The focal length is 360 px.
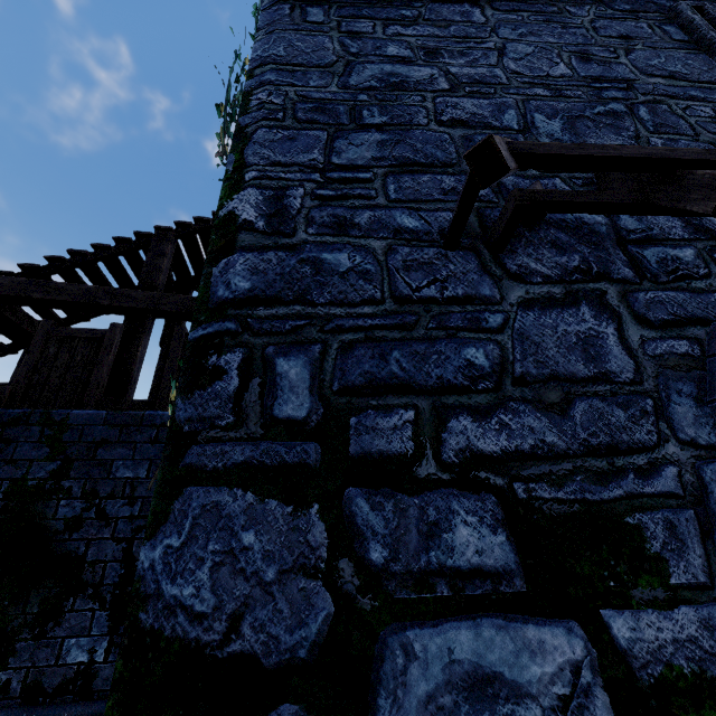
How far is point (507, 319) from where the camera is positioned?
2.39 m

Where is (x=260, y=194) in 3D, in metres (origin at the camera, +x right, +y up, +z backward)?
(-0.78, 1.30, -2.84)

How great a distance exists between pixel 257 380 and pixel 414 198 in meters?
1.95

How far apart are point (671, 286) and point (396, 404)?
7.42 feet

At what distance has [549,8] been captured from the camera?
15.9 feet

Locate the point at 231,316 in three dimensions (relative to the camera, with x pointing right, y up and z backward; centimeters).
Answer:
(-81, 27, -229)

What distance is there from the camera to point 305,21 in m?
4.29

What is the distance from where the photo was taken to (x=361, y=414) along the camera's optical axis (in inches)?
79.7

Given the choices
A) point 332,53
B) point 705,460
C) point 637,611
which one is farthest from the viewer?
point 332,53

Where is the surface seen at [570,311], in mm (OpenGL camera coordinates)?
(1448, 317, -2445)

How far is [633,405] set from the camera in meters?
2.14

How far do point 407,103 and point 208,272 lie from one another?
105 inches

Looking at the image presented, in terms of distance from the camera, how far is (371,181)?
117 inches

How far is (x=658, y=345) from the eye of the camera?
2.35 m

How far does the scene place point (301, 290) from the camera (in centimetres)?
241

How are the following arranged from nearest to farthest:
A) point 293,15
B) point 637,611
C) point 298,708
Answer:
1. point 298,708
2. point 637,611
3. point 293,15

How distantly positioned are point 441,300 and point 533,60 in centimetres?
375

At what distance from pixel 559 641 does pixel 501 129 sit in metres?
3.95

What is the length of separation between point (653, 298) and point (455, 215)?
155 cm

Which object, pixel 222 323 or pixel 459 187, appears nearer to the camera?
pixel 222 323

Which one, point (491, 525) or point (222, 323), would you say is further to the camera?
point (222, 323)

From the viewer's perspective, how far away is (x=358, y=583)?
165 centimetres
